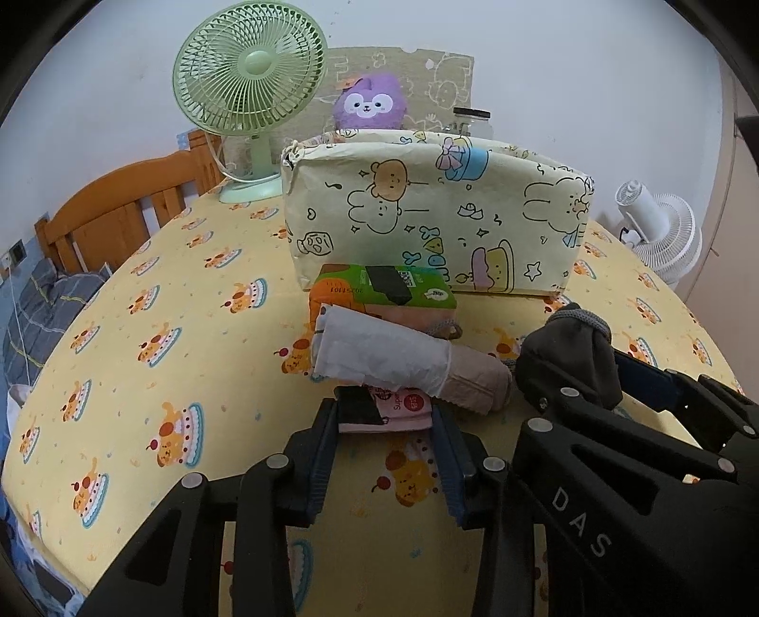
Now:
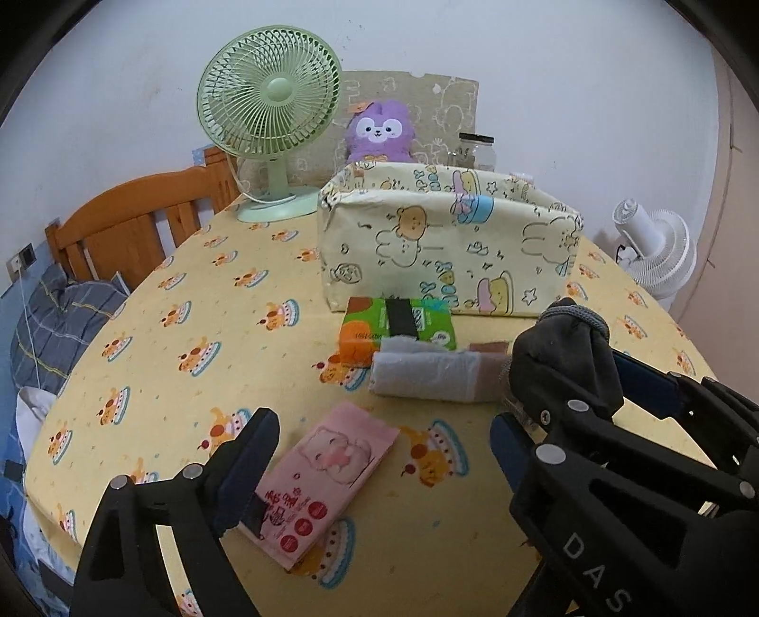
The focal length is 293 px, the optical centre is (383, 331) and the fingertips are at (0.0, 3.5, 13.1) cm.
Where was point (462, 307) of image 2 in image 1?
[454, 283]
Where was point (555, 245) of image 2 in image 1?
[562, 210]
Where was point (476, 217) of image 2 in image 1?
[468, 173]
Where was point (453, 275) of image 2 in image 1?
[442, 242]
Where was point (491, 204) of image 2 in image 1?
[486, 157]
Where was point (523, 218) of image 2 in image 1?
[524, 176]
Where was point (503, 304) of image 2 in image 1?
[502, 280]
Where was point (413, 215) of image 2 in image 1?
[391, 170]
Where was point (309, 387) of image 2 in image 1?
[268, 378]
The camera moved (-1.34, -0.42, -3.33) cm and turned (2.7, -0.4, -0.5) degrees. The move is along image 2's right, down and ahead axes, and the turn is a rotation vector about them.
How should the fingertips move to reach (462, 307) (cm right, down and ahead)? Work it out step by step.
Same point in image 1: (454, 283)
Lens distortion: small
With the camera's turn undone = (454, 283) rotated by (-2.7, 0.4, 0.5) degrees = (456, 298)
Parallax in y = 298 - 307 = -9 px, too small to triangulate
Depth by eye: about 22.3 cm
Right of the camera: about 6.2 cm
Down from the camera: about -1.9 cm
From the fingertips = (right, down, depth) - fingertips = (6.2, -1.9, 22.3) - (0.0, 3.5, 13.1) = (6.2, -5.4, 9.2) cm
If I closed now, would that point be between the fingertips? no
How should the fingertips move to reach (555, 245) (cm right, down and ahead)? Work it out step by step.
Same point in image 1: (562, 210)
Lens distortion: too large to triangulate
Depth by eye: about 18.2 cm
Right of the camera: about 12.7 cm
Down from the camera: about -6.4 cm
From the fingertips = (right, down, depth) - fingertips = (12.7, -6.4, 18.2) - (0.0, 3.5, 13.1) = (12.7, -9.9, 5.1) cm
If I closed now, would that point be between the fingertips? no
